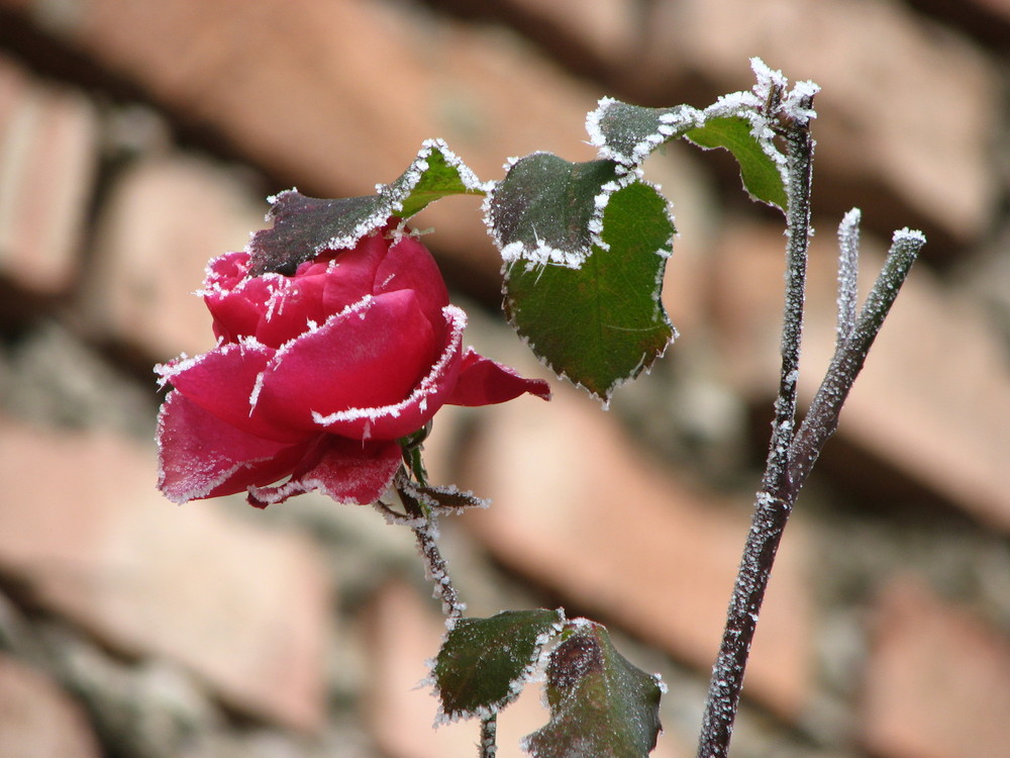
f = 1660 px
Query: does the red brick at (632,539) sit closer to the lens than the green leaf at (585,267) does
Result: nope
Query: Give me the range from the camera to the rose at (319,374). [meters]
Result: around 0.291m
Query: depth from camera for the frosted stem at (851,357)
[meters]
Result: around 0.292m
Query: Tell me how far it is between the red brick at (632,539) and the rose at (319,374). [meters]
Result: around 0.589m
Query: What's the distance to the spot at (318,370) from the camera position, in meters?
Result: around 0.290m
